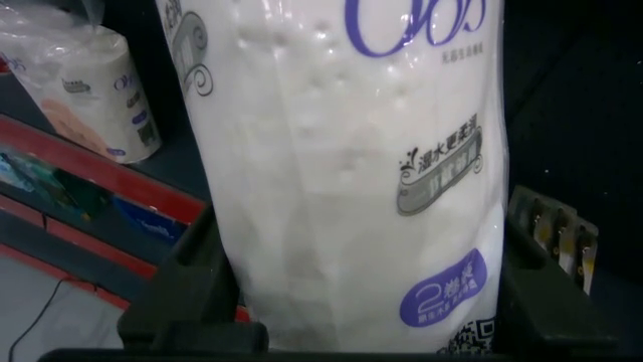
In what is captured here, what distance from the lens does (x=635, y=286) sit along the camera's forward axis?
45.2 centimetres

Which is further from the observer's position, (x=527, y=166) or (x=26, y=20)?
(x=527, y=166)

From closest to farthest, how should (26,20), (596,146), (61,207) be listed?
1. (26,20)
2. (596,146)
3. (61,207)

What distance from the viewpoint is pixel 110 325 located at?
1058 mm

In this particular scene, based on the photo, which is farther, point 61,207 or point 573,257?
point 61,207

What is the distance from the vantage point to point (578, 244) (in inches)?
18.28

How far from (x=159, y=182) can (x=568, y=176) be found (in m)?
0.616

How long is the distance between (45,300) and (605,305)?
1447 millimetres

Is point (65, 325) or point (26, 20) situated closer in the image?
point (26, 20)

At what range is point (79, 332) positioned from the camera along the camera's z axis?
1.046 meters

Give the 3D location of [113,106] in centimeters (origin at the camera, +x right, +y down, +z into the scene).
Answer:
(-23.2, -8.3, 37.0)

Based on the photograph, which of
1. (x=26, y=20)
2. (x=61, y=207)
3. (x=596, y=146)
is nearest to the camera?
(x=26, y=20)

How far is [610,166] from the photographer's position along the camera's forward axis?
489mm

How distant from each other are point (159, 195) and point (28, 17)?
0.772 feet

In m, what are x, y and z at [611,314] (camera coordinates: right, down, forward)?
(0.380, 0.174, 0.420)

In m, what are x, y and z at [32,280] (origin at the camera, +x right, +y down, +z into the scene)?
(-0.958, 0.338, 1.100)

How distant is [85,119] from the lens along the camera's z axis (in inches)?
15.50

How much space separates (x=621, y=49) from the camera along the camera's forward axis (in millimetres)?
411

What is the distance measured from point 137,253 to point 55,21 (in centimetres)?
55.8

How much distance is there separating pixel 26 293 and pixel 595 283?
150.1 cm

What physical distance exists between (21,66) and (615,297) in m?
0.790

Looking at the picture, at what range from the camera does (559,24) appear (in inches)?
16.37

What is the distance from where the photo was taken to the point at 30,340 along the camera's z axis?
102.4 cm
